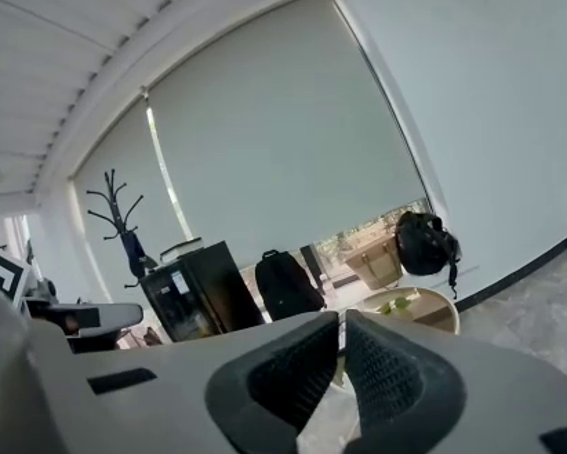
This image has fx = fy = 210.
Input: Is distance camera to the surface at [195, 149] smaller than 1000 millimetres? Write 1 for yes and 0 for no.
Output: 0
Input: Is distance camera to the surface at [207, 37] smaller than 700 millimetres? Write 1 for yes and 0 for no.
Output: 0
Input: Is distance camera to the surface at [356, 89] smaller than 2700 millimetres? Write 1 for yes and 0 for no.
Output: 1
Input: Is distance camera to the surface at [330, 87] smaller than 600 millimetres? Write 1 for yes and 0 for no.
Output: 0
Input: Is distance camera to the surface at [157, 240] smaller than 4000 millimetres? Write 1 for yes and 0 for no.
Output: 1
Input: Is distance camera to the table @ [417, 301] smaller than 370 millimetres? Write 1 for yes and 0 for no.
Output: 0
